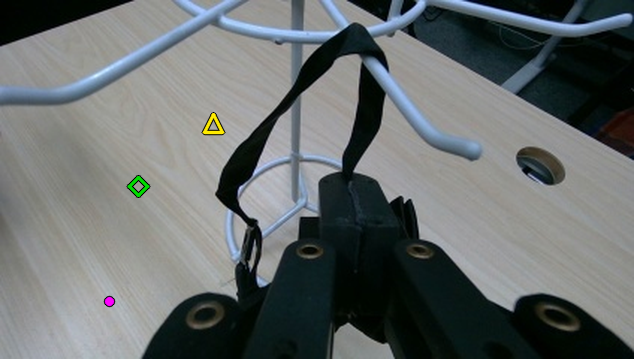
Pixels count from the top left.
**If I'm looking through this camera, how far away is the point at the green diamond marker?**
Around 30 cm.

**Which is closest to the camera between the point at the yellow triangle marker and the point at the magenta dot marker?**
The closer one is the point at the magenta dot marker.

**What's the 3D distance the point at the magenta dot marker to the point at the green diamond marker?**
10 cm

